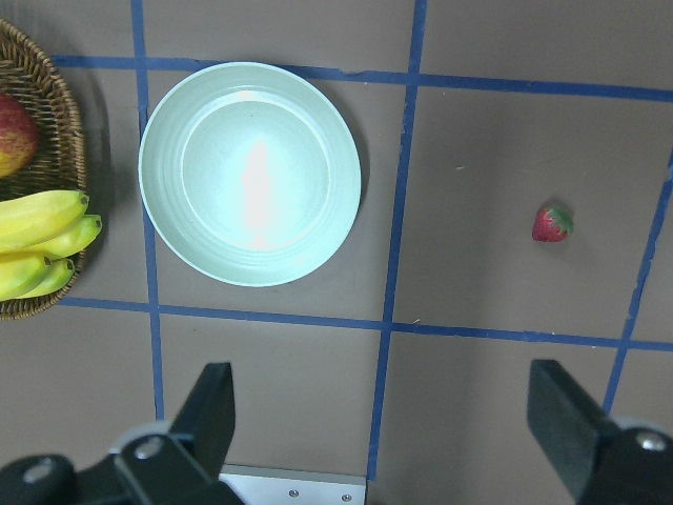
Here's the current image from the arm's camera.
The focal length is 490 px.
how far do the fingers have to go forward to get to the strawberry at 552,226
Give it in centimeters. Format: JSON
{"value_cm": 27.5}

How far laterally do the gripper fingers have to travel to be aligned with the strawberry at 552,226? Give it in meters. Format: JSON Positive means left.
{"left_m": -0.161}

